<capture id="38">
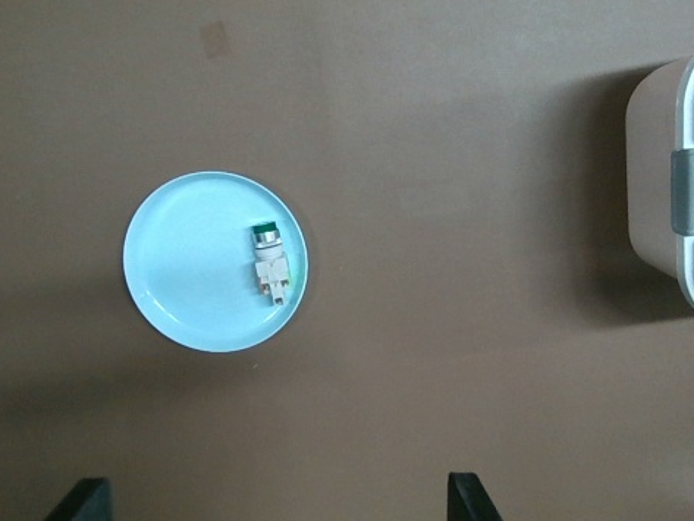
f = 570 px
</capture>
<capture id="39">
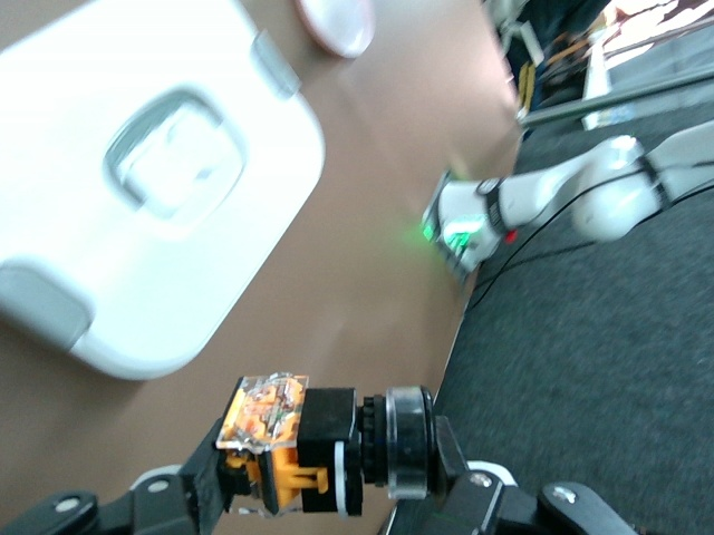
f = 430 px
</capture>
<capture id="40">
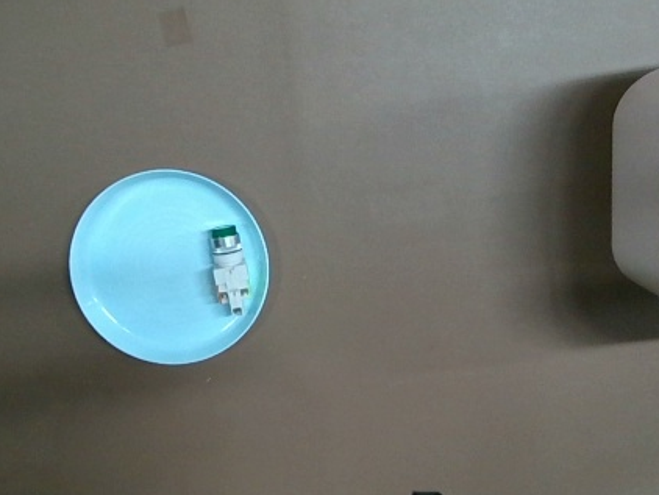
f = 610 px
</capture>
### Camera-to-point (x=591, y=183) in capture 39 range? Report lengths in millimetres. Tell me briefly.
772mm.

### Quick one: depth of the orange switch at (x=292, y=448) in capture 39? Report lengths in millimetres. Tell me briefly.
Close to 123mm.

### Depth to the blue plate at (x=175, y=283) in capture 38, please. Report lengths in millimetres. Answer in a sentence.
It's 576mm away.

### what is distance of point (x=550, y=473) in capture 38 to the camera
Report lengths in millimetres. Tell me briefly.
Depth: 641mm.

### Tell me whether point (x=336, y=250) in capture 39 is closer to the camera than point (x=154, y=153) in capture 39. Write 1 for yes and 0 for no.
0

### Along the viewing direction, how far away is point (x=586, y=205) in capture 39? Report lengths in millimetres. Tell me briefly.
Looks like 762mm.

